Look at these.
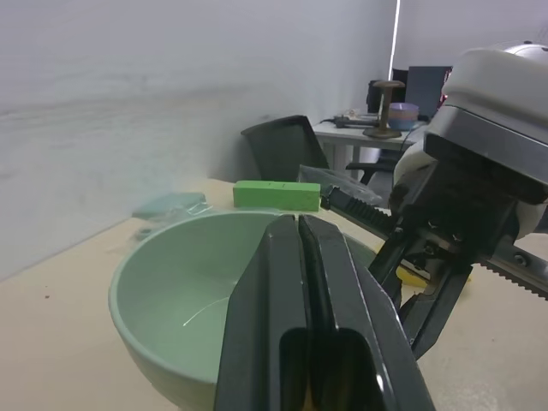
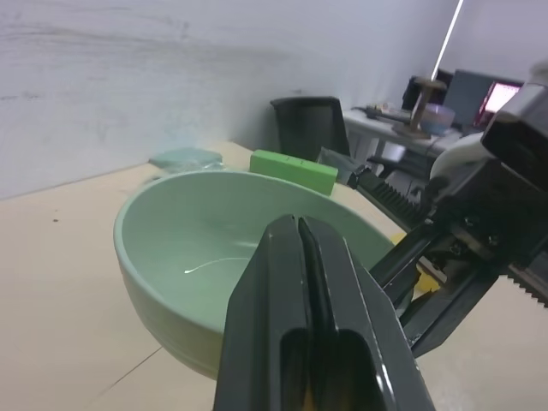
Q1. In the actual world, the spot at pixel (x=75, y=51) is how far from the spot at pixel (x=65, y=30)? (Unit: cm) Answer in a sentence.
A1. A straight line from the spot at pixel (x=75, y=51) to the spot at pixel (x=65, y=30) would be 3 centimetres long.

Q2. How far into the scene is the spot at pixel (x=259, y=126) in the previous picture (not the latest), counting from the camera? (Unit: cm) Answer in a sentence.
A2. The camera is separated from the spot at pixel (x=259, y=126) in the previous picture (not the latest) by 95 centimetres.

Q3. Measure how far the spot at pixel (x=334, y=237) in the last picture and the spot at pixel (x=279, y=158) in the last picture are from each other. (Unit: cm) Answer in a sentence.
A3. A string stretched from the spot at pixel (x=334, y=237) in the last picture to the spot at pixel (x=279, y=158) in the last picture would measure 65 centimetres.

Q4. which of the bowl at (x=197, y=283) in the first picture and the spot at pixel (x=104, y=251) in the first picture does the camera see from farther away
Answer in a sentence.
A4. As for the bowl at (x=197, y=283) in the first picture and the spot at pixel (x=104, y=251) in the first picture, the farther away is the spot at pixel (x=104, y=251) in the first picture.

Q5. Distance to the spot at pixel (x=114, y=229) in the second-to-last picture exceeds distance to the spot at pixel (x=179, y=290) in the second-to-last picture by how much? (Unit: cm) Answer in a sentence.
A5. Behind the spot at pixel (x=179, y=290) in the second-to-last picture, at a greater camera distance, sits the spot at pixel (x=114, y=229) in the second-to-last picture, by 46 centimetres.

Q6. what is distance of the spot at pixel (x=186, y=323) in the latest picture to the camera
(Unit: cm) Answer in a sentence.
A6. Along the camera's viewing axis, the spot at pixel (x=186, y=323) in the latest picture is 10 centimetres out.

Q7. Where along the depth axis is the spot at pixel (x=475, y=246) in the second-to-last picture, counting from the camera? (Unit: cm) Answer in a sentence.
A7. In camera coordinates, the spot at pixel (x=475, y=246) in the second-to-last picture has a depth of 13 centimetres.

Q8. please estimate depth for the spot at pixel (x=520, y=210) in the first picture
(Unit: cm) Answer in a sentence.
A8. The camera is separated from the spot at pixel (x=520, y=210) in the first picture by 14 centimetres.

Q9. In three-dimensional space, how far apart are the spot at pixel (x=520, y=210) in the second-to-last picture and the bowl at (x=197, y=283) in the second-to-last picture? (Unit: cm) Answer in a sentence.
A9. Between the spot at pixel (x=520, y=210) in the second-to-last picture and the bowl at (x=197, y=283) in the second-to-last picture, the distance is 17 centimetres.

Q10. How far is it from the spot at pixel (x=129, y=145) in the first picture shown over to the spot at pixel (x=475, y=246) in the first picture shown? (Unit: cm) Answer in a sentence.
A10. The Euclidean distance from the spot at pixel (x=129, y=145) in the first picture shown to the spot at pixel (x=475, y=246) in the first picture shown measures 64 centimetres.

